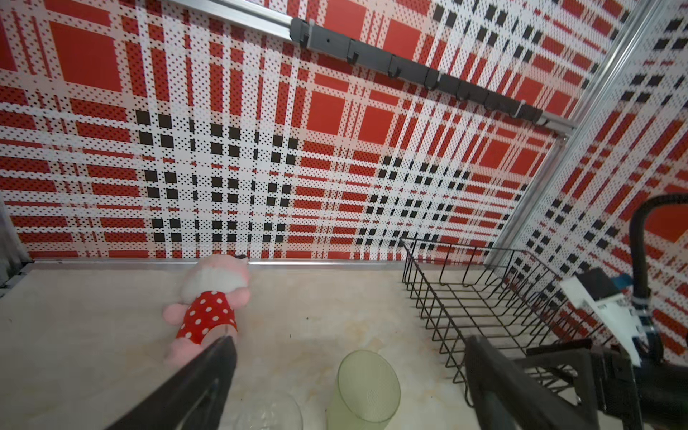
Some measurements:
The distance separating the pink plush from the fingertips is 38.3 centimeters.
